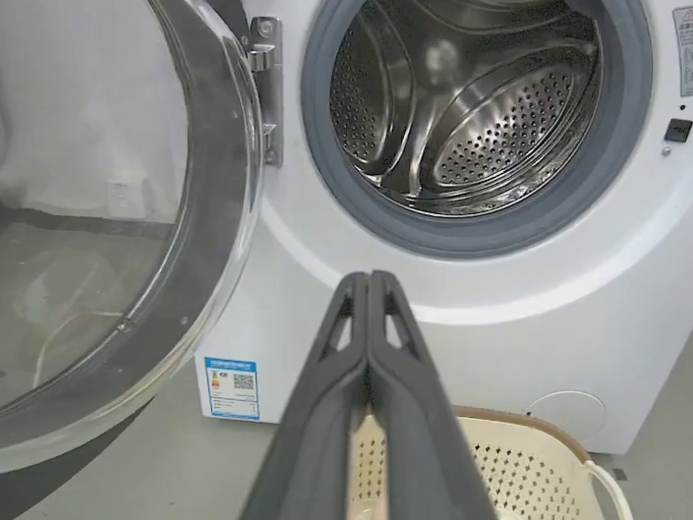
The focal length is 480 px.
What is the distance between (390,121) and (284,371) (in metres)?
0.466

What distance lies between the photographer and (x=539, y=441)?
1.779 ft

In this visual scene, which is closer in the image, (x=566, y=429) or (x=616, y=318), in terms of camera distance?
(x=616, y=318)

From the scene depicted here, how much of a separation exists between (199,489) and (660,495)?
2.049ft

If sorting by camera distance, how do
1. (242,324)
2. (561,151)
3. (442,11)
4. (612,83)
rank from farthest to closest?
(442,11), (242,324), (561,151), (612,83)

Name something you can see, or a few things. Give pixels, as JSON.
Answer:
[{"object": "door", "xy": [2, 211]}]

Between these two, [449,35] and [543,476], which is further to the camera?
[449,35]

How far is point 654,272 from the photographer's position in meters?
0.500

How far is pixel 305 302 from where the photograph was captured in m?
0.569

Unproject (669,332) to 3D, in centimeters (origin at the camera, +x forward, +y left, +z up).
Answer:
(53.6, -38.0, -8.7)

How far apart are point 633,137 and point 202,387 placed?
59.9 centimetres

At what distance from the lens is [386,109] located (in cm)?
82.5

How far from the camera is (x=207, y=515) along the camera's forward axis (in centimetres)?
59.6

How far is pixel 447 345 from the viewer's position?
578 millimetres

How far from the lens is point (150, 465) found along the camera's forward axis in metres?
0.657

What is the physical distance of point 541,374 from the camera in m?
0.586

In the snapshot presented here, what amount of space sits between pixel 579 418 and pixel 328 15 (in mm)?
575

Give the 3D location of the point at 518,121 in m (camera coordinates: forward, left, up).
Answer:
(0.778, -0.283, 0.230)
